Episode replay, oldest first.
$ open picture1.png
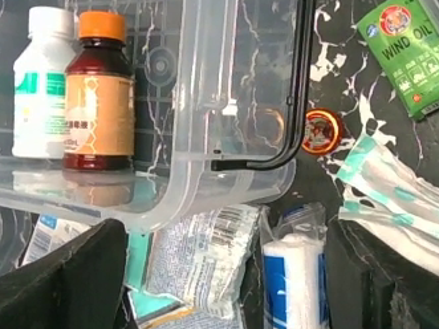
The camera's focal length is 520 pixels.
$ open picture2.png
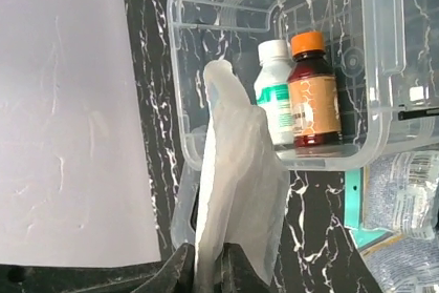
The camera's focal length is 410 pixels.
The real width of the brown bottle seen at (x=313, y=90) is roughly 4.1 cm.
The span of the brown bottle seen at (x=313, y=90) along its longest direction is 10.1 cm.
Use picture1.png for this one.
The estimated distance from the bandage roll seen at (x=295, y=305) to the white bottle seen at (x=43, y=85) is 20.9 cm.
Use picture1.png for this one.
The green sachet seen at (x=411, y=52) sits 25.1 cm from the camera.
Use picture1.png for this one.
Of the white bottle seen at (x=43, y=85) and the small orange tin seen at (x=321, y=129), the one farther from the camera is the white bottle.
